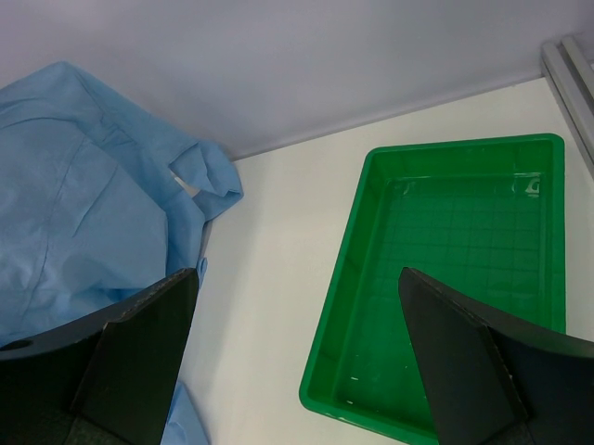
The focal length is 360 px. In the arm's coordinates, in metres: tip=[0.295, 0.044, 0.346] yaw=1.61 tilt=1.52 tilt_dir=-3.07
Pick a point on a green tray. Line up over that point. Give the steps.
Green tray: at (467, 212)
Going straight down, the gripper lands at: (437, 409)
Offset right in the picture ~ 0.091 m
Offset up in the picture ~ 0.234 m
Picture right, in the arm's axes = (cos(yaw), sin(yaw)) = (cos(1.61), sin(1.61)) = (-0.039, 0.999)
Picture up, in the arm's axes = (-sin(yaw), cos(yaw)) = (-0.999, -0.039)
Move = offset right * picture right + offset up * picture up = 0.091 * (-0.039, 0.999) + 0.234 * (-0.999, -0.039) = (-0.237, 0.082) m
Goal = tip + move = (0.295, 0.044) + (-0.237, 0.082) = (0.058, 0.126) m
Distance to move = sqrt((-0.237)**2 + 0.082**2) = 0.251 m
Lined up to begin with (within 0.02 m)? 0.251 >= 0.02, so no
